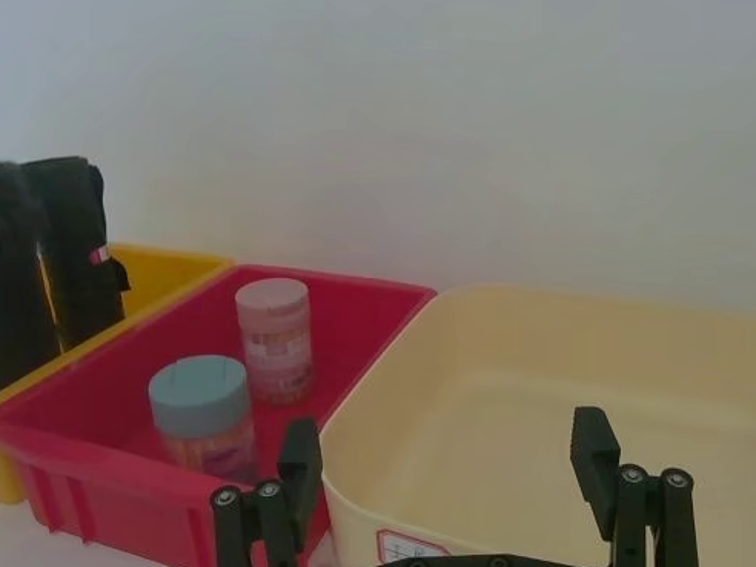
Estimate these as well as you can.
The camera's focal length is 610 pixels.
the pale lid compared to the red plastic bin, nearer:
the red plastic bin
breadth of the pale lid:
4.7 cm
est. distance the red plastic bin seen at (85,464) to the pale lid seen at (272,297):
16.4 cm
